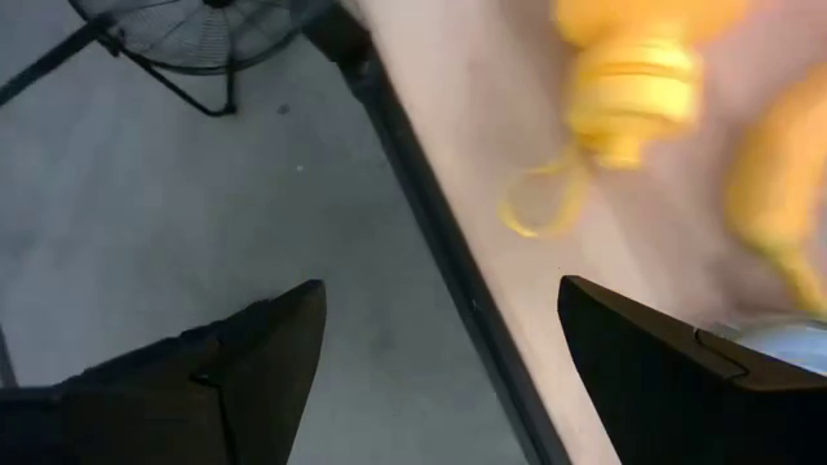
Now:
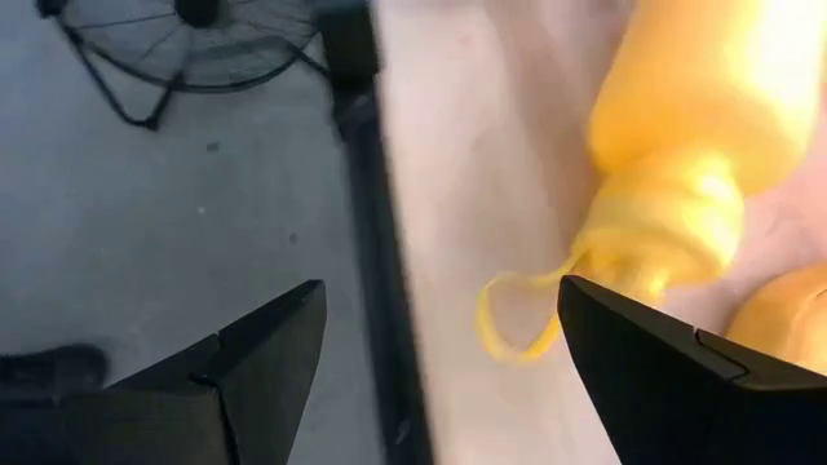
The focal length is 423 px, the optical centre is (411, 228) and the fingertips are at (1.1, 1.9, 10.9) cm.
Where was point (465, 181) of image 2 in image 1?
[470, 99]
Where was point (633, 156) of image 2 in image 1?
[600, 31]
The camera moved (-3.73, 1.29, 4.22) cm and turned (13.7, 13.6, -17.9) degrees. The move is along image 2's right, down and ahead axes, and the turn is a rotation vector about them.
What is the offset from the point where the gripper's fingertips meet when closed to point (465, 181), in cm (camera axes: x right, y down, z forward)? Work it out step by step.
Match in image 1: (470, 99)
Lens distortion: small
Without the rotation = (470, 99) rotated by (-13.7, -13.6, 17.9) degrees = (390, 211)
Disparity in x = 390 - 465 = -75 px
Pixels from centre = 390 - 411 = -21 px
Depth = (focal length * move right - pixels from centre * move ahead) / disparity = (423 * (-3.73) - (-21) * 4.22) / (-75) = (-1577.79 - (-88.62)) / (-75) = -1489.17 / (-75) = 19.9 cm
Right of the camera = (x - centre x) * depth / focal length = (465 - 411) * 19.9 / 423 = 2.5 cm
Down from the camera = (y - centre y) * depth / focal length = (181 - 228) * 19.9 / 423 = -2.2 cm
Offset = (right, down, depth) - fingertips = (2.5, -2.2, 19.9) - (1.1, 1.9, 10.9) = (1.4, -4.1, 9.0) cm
Between the fingers? no
